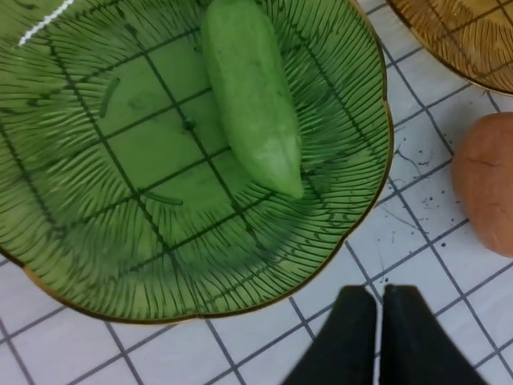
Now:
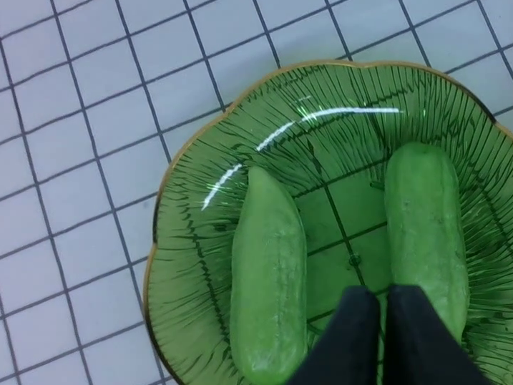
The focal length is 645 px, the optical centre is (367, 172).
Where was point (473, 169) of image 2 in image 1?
[295, 30]
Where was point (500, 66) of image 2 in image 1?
out of view
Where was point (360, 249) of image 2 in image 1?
[193, 113]
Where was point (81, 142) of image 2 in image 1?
out of view
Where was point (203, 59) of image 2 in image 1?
out of view
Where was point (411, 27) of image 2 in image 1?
out of view
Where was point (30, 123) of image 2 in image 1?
out of view
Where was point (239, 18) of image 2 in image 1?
out of view
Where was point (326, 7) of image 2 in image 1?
out of view
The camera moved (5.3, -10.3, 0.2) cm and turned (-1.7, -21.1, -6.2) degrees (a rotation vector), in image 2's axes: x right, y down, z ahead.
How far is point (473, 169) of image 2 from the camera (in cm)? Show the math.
In image 1: (295, 30)
Lens distortion: small
Without the rotation = (295, 30) rotated by (1.7, 21.1, 6.2) degrees = (554, 11)
Parallax in y = 11 − 169 = -158 px
Pixels from centre = 11 − 172 = -161 px
Depth = (focal length × move down − pixels from centre × move ahead) ÷ parallax = (645 × (-10.3) − (-161) × 0.2) ÷ (-158) = (-6643.5 − (-32.2)) ÷ (-158) = -6611.3 ÷ (-158) = 41.8 cm
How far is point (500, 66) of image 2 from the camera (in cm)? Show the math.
In image 1: out of view, so can't triangulate
Depth by eye ≈ 43.3 cm
